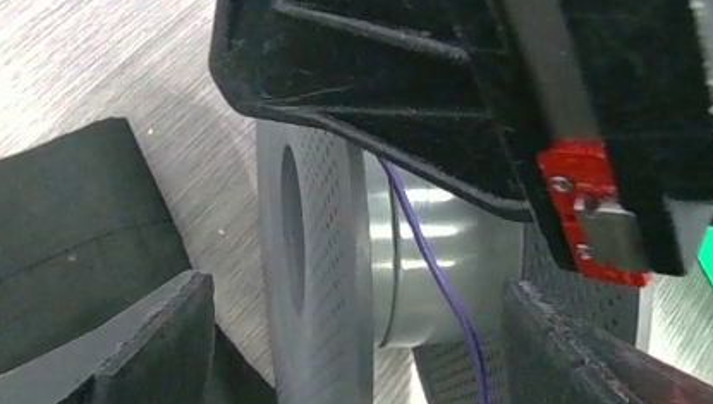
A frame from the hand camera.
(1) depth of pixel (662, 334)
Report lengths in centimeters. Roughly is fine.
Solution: 36 centimetres, roughly.
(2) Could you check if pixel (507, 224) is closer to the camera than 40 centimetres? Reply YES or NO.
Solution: YES
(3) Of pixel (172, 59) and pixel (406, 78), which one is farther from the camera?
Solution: pixel (172, 59)
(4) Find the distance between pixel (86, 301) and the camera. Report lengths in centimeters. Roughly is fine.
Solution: Pixel (86, 301) sits about 30 centimetres away.
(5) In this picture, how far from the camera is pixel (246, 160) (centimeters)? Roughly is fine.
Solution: Pixel (246, 160) sits about 35 centimetres away.
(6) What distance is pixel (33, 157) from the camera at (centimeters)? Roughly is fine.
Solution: It's roughly 32 centimetres from the lens.
